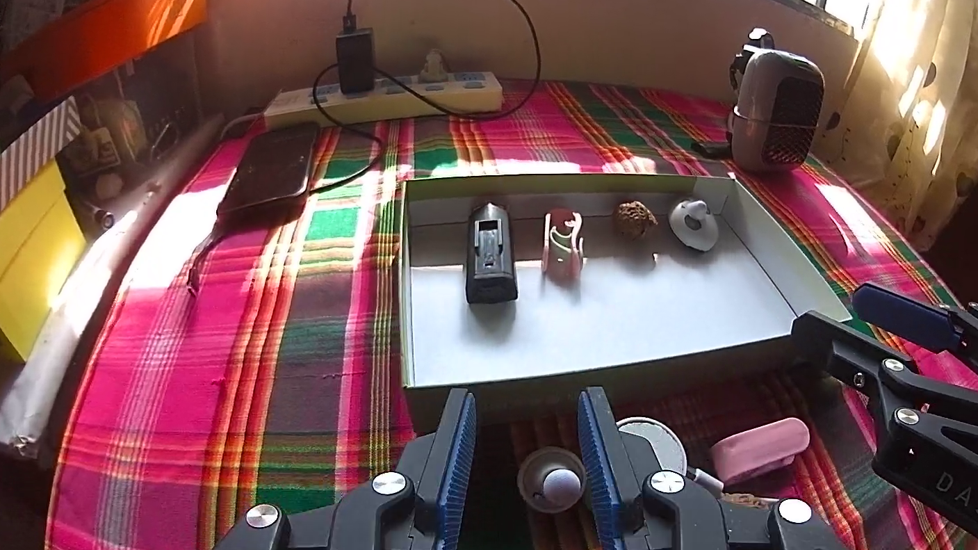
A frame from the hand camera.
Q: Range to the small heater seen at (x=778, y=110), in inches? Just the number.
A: 13.3
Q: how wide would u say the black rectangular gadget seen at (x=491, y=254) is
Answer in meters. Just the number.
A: 0.025
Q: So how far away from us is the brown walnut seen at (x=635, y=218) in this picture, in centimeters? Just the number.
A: 26.1
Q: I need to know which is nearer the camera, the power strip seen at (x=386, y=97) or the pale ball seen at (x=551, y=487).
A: pale ball
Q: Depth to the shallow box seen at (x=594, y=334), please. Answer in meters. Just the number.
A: 0.220
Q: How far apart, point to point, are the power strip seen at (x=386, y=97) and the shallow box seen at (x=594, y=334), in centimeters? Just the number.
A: 32.9
